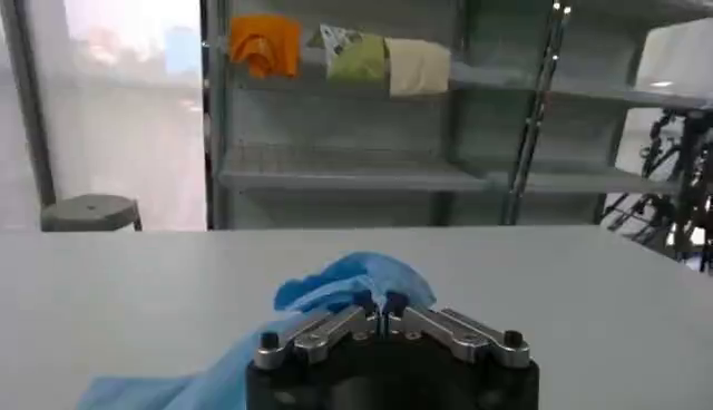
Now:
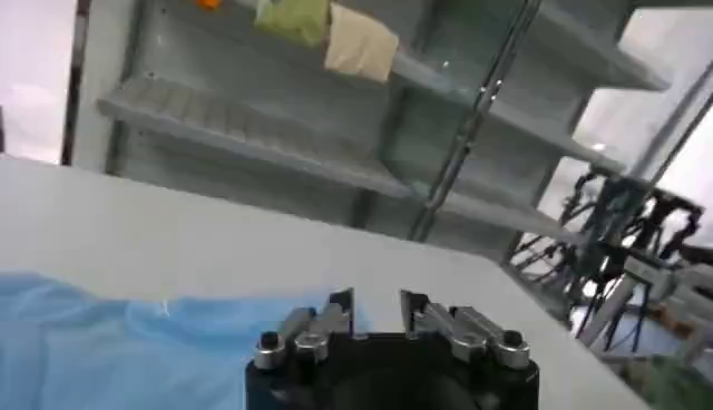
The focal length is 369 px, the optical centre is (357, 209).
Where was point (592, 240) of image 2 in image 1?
[685, 184]
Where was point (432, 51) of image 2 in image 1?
[474, 48]
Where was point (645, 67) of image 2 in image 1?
out of view
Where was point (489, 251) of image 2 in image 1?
[576, 221]
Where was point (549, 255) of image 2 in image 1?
[639, 212]
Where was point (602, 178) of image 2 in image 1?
[680, 119]
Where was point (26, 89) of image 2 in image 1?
[147, 180]
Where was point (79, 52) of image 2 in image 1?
[208, 143]
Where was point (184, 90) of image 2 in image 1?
[269, 146]
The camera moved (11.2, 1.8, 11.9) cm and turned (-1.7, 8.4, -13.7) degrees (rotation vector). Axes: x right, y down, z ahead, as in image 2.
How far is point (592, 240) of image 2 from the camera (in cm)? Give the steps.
In image 1: (685, 184)
Lens distortion: small
Without the rotation = (685, 184) rotated by (1.7, -8.4, 13.7) degrees = (597, 240)
Disparity in x = 597 - 592 = 5 px, too small to triangulate
Estimated depth ≈ 183.6 cm
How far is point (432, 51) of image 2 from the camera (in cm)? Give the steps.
In image 1: (474, 48)
Lens distortion: small
Without the rotation = (474, 48) rotated by (1.7, -8.4, 13.7) degrees = (453, 67)
Disparity in x = 453 - 432 = 21 px
Pixels from centre = 453 - 357 = 96 px
Depth = (focal length * move right - pixels from centre * move ahead) / disparity = (369 * 11.2 - 96 * 11.9) / 21 = (4132.8 - 1142.4) / 21 = 2990.4 / 21 = 142.4 cm
